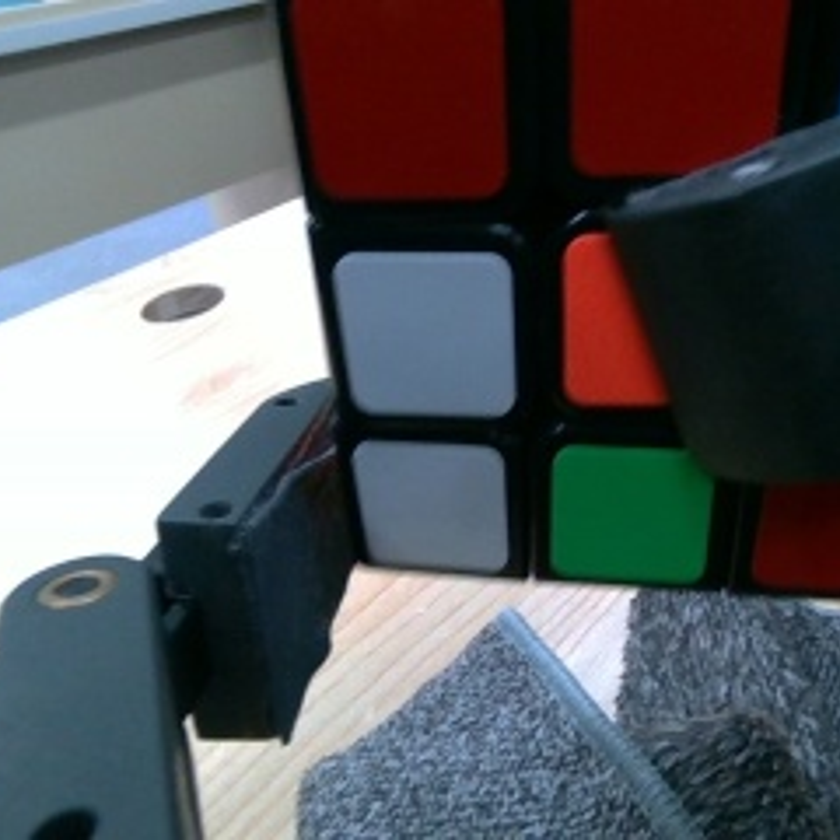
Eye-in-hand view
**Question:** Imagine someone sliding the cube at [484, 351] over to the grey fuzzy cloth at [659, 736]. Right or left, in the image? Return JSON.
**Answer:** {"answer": "right"}

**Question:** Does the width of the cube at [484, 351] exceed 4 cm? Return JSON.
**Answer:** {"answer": false}

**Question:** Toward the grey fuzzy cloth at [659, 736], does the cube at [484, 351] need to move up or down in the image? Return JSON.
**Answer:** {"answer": "down"}

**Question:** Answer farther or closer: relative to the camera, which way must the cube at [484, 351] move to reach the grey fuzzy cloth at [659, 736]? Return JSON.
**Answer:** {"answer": "farther"}

